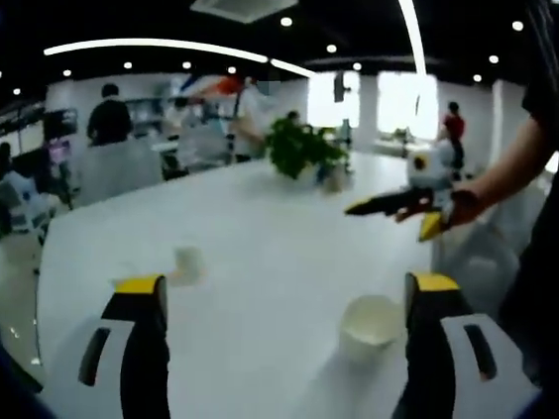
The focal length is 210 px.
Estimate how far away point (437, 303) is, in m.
0.066
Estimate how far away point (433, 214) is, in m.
0.211
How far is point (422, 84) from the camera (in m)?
3.739
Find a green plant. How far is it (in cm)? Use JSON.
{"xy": [296, 147], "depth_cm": 79.9}
